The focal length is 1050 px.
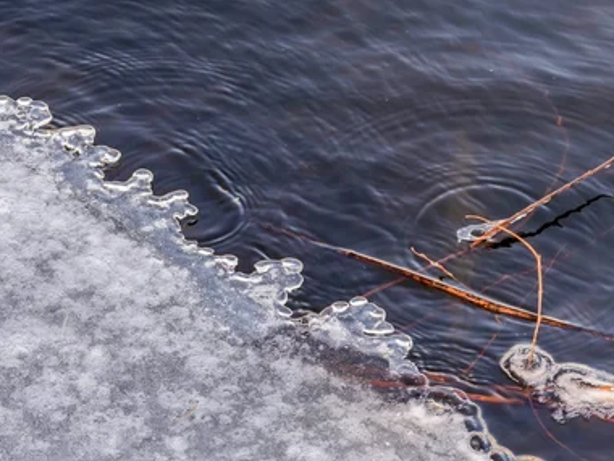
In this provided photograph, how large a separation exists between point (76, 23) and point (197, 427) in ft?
8.24

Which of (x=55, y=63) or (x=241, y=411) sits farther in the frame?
(x=55, y=63)

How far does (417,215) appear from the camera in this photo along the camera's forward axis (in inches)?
159

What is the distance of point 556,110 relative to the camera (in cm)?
462

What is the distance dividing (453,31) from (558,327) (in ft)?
6.27

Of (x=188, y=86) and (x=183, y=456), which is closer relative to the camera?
(x=183, y=456)

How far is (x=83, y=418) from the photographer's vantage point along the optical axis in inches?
122

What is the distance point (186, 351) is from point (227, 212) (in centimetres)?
79

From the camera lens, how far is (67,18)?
495 cm

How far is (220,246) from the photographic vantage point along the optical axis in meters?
3.83

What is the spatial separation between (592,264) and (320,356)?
3.79 ft

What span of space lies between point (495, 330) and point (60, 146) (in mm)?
1838

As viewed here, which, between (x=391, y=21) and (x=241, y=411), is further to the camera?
(x=391, y=21)

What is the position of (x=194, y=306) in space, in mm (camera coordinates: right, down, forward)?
(-376, 254, 3520)

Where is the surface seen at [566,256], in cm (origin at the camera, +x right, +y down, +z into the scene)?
(96, 10, 394)

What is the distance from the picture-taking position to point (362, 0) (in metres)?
5.22

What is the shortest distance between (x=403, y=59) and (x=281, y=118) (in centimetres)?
74

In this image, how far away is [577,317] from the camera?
369 centimetres

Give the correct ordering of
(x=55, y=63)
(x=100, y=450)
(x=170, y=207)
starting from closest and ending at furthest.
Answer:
(x=100, y=450) → (x=170, y=207) → (x=55, y=63)

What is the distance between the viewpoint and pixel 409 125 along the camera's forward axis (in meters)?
4.49

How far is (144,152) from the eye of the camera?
13.8 feet

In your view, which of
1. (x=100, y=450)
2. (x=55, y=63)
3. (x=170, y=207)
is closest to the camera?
(x=100, y=450)

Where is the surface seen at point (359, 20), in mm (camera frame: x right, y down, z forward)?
(253, -1013, 5086)
